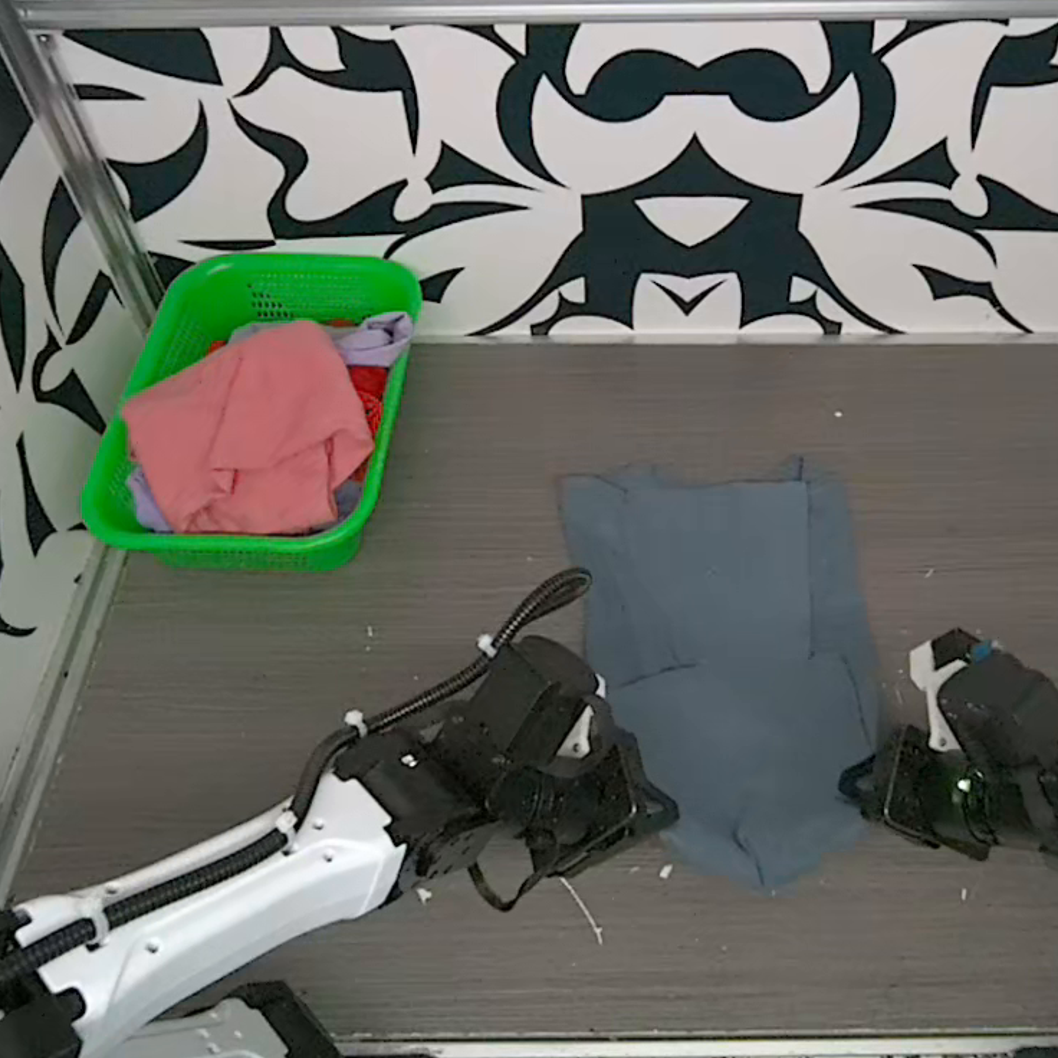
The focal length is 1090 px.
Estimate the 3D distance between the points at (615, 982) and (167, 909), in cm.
43.1
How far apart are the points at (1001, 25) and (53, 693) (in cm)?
107.2
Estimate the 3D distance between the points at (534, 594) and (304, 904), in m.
0.212
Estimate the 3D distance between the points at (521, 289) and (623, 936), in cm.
69.0
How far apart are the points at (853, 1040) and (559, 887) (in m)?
0.242
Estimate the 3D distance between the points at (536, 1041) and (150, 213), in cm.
89.3
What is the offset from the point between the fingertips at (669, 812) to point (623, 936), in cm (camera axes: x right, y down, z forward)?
-3.5, 10.5, 2.9
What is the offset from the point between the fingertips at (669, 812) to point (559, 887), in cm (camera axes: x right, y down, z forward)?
-8.5, 7.5, 4.8
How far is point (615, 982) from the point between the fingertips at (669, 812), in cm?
13.4
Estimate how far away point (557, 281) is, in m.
1.223
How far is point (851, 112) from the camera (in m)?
1.062
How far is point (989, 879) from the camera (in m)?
0.857
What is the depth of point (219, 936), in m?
0.495
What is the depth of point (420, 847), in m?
0.580
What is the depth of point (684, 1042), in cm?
78.7
